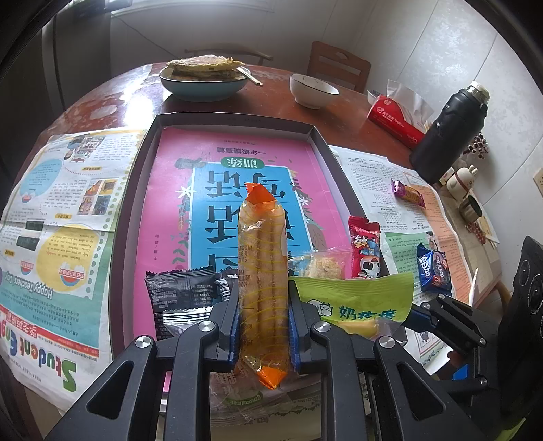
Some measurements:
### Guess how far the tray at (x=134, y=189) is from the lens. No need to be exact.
Roughly 7 inches.

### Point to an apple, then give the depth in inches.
Apple not found.

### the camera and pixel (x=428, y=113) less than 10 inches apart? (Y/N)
N.

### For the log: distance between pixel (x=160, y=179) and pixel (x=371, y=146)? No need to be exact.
Roughly 16 inches.

